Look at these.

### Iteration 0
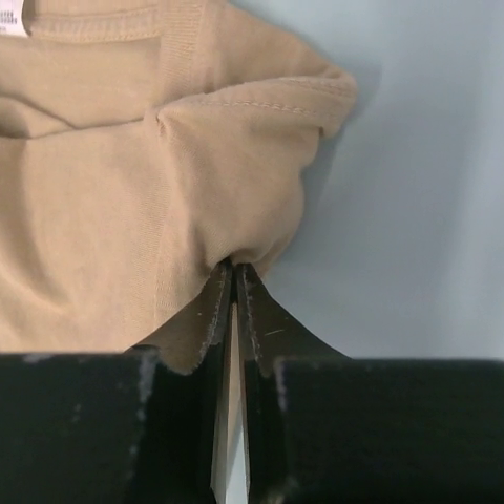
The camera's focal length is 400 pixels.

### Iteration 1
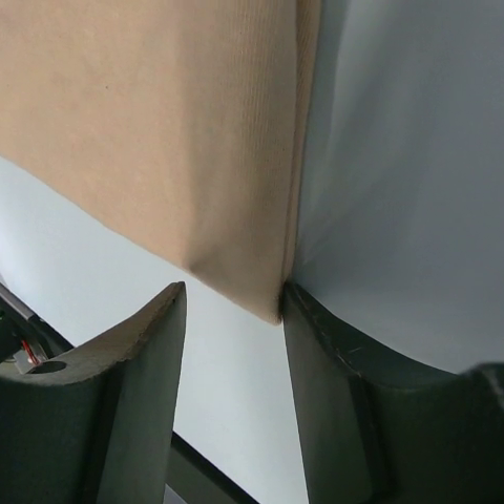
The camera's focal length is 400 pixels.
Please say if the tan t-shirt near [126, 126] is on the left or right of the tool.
Left.
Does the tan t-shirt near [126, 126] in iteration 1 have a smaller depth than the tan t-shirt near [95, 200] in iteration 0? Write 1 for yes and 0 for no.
1
